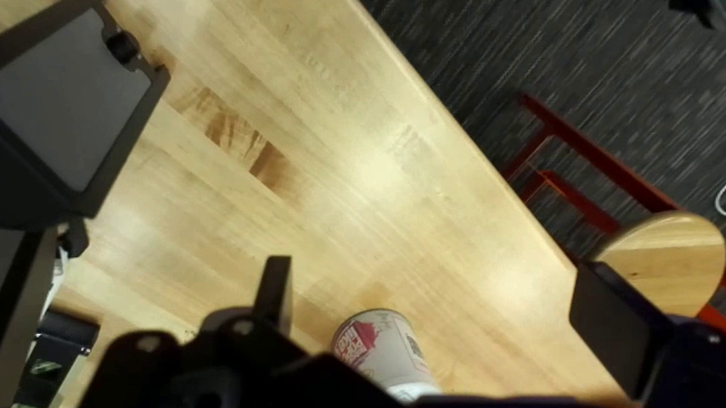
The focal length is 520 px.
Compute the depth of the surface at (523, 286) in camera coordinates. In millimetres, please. 471 mm
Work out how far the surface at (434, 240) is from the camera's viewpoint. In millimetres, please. 426 mm
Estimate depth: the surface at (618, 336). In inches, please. 5.4 in
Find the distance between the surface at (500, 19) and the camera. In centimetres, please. 142.5 cm
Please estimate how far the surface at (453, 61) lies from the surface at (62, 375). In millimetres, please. 1276 mm
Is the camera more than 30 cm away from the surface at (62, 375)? yes
